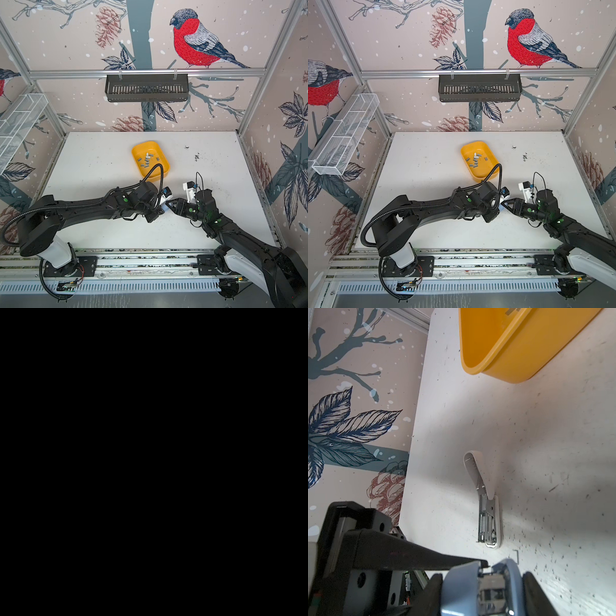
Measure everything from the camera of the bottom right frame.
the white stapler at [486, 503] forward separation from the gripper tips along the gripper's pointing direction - 12.9 cm
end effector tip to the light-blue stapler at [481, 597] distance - 1.2 cm
